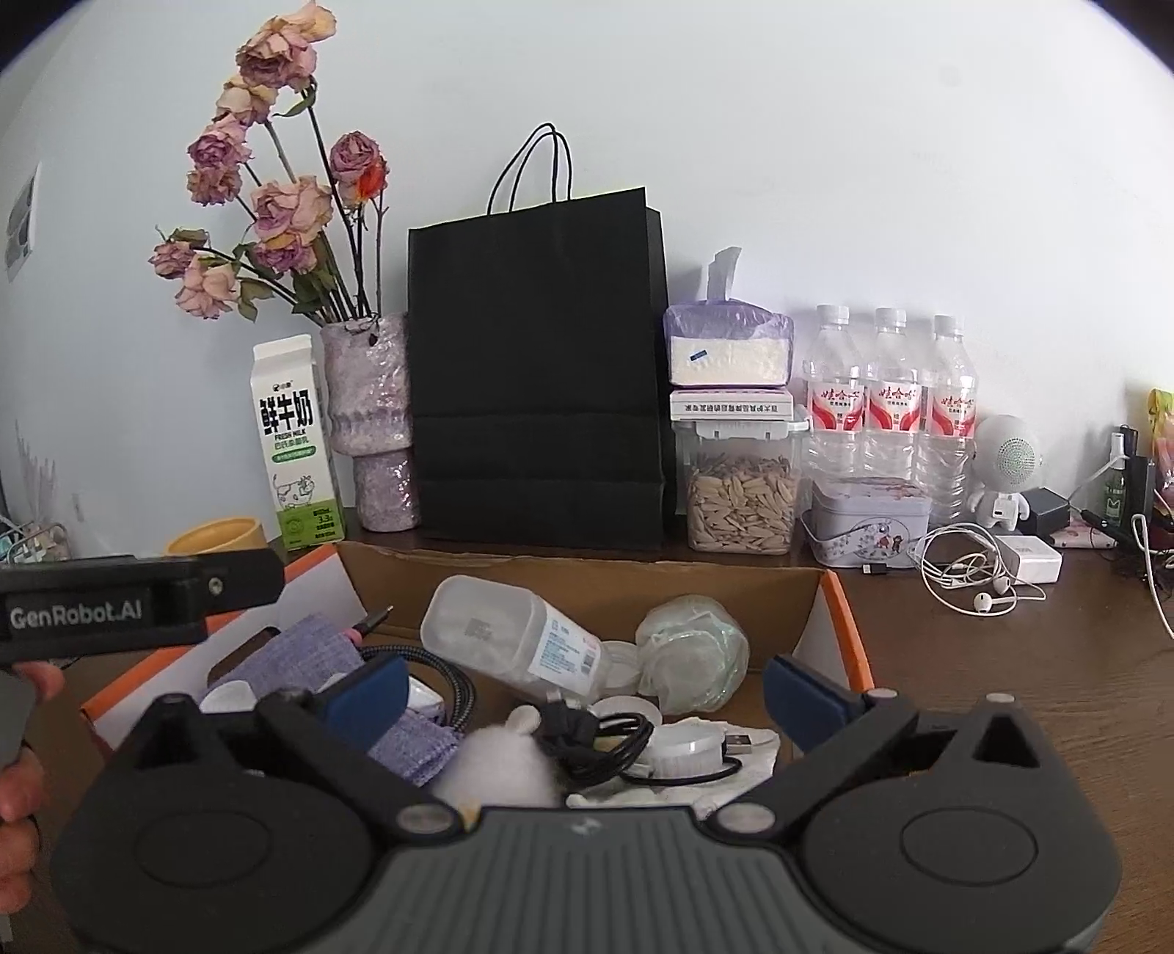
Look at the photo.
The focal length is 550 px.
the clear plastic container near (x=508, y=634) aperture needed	4.1 centimetres.
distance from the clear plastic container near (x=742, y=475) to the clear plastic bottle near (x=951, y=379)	24.9 centimetres.
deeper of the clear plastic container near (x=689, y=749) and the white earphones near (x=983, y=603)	The white earphones.
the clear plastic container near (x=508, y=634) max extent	9.9 centimetres.
